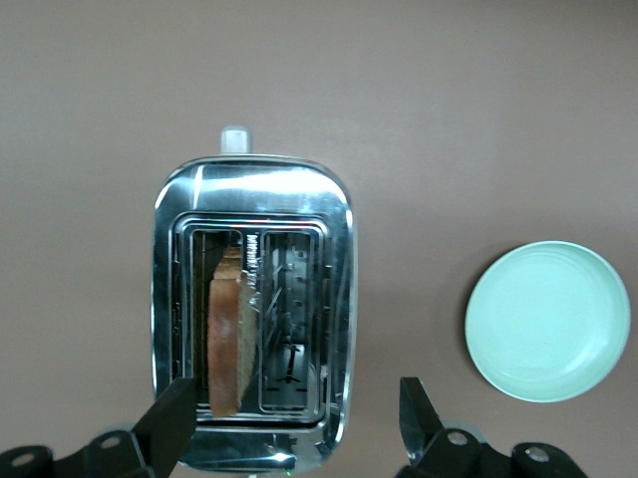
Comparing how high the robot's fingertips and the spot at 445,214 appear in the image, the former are lower.
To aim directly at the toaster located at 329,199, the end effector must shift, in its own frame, up.
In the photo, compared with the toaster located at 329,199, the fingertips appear lower.
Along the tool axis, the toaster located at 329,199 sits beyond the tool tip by 5 inches.
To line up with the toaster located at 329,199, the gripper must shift right.
